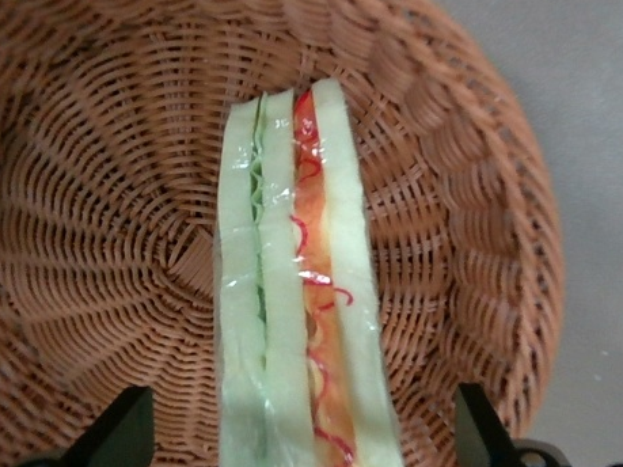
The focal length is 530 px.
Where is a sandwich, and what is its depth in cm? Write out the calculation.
Pixel: (296, 300)
Opposite edges: (215, 298), (377, 289)
Size in the image = sqrt((377 - 215)^2 + (298 - 289)^2) = 162 px
Actual size ≈ 5.1 cm
Distance = focal length * actual size / size in the image = 530 * 5.1 / 162 = 16.7 cm
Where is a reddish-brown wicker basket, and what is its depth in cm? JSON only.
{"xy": [75, 122], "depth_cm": 22.9}
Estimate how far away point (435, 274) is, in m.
0.240
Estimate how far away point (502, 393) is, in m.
0.208
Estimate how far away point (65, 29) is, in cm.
21.1
